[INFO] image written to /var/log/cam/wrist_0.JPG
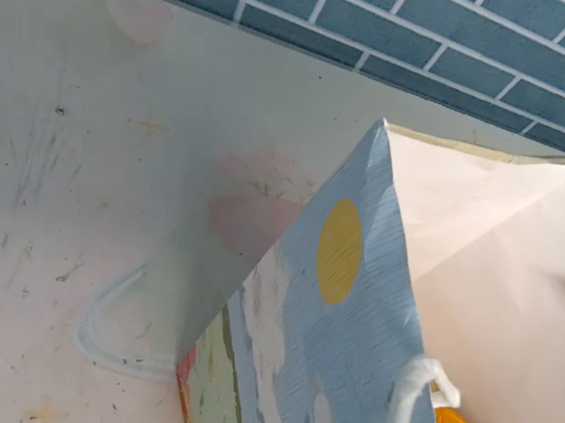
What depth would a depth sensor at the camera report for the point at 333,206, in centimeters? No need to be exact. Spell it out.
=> eighteen centimetres
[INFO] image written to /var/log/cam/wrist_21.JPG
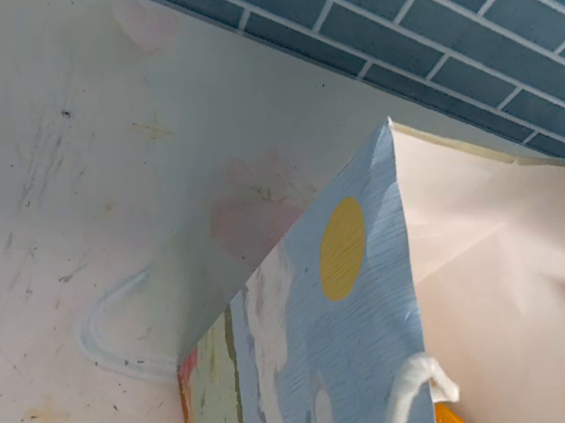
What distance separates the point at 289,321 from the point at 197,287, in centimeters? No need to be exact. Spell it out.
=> twenty-two centimetres
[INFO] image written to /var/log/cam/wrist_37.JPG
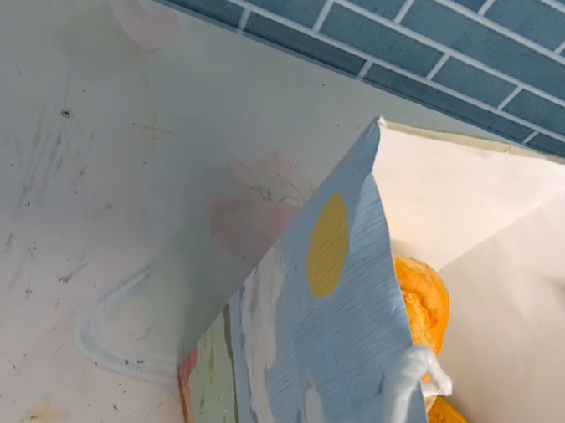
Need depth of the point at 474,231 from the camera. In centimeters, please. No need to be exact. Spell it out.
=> twenty-three centimetres
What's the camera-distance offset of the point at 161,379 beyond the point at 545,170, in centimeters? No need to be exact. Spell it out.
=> eighteen centimetres
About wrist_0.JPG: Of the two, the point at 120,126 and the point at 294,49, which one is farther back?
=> the point at 294,49
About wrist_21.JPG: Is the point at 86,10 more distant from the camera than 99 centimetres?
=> no
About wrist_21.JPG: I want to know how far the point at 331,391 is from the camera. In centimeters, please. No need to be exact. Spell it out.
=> seventeen centimetres
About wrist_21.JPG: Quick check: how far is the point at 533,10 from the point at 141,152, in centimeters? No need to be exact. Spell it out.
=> thirty-six centimetres
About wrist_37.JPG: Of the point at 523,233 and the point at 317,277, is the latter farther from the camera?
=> no
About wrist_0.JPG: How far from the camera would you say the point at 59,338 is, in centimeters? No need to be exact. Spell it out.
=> thirty-seven centimetres
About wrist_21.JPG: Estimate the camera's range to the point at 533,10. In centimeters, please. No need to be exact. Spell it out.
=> fifty-three centimetres
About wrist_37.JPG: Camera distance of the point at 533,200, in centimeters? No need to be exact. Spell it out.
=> twenty-one centimetres
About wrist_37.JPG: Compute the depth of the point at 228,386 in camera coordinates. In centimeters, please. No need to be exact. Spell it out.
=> twenty-six centimetres
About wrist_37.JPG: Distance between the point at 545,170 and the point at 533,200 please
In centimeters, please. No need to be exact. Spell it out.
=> two centimetres
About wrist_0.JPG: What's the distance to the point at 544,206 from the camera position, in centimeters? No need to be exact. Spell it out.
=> twenty-two centimetres
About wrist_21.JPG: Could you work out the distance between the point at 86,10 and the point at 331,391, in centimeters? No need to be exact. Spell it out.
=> forty-one centimetres
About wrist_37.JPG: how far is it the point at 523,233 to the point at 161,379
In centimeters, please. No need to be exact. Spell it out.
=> twenty-five centimetres
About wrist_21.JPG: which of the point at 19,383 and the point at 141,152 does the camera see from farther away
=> the point at 141,152
